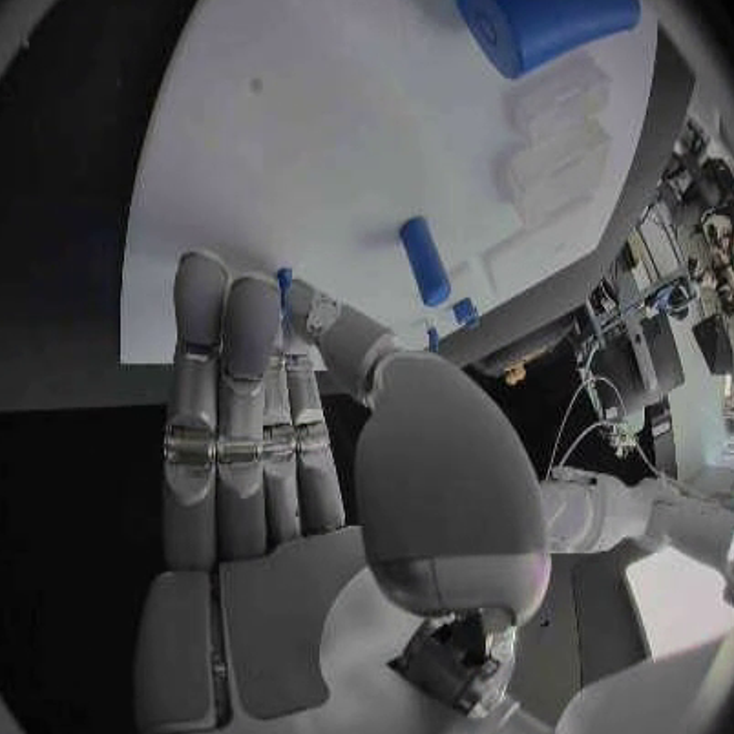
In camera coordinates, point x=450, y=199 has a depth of 13.3 cm.
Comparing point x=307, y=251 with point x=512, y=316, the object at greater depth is point x=512, y=316.
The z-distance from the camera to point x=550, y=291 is 36.5 cm.
